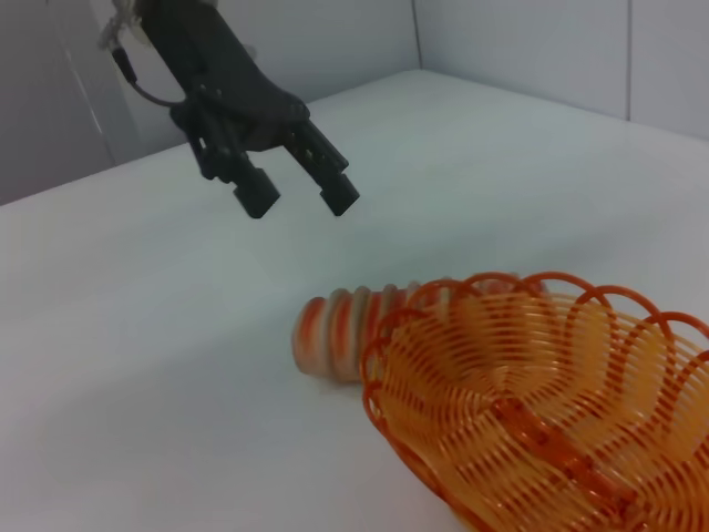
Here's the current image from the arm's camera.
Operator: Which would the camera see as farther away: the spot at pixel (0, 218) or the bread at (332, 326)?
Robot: spot at pixel (0, 218)
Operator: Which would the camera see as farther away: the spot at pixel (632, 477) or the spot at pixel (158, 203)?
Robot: spot at pixel (158, 203)
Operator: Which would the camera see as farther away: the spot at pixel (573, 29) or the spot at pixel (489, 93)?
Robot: spot at pixel (489, 93)
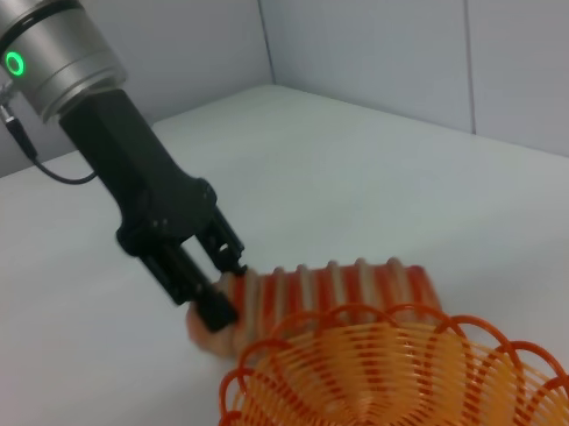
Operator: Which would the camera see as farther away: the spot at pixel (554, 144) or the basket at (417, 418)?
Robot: spot at pixel (554, 144)
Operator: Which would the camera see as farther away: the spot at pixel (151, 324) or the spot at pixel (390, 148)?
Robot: spot at pixel (390, 148)
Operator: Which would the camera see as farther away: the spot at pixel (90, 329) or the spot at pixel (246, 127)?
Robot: spot at pixel (246, 127)
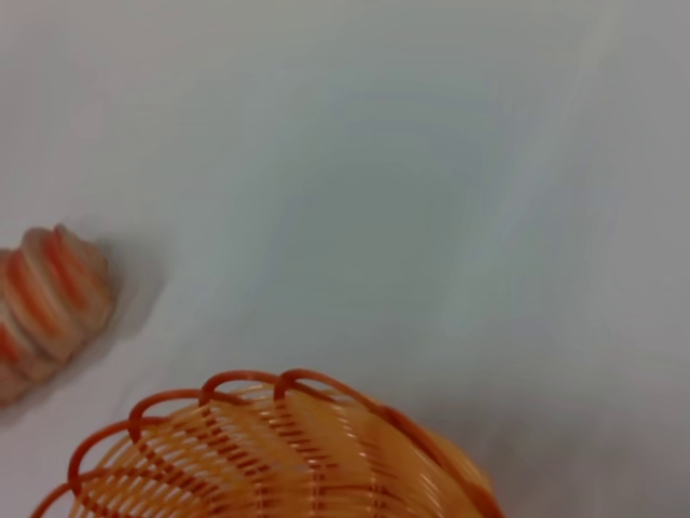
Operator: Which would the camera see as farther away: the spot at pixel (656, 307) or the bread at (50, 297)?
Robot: bread at (50, 297)
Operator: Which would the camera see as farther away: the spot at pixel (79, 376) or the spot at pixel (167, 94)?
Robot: spot at pixel (167, 94)
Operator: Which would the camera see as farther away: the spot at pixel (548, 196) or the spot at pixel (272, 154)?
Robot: spot at pixel (272, 154)
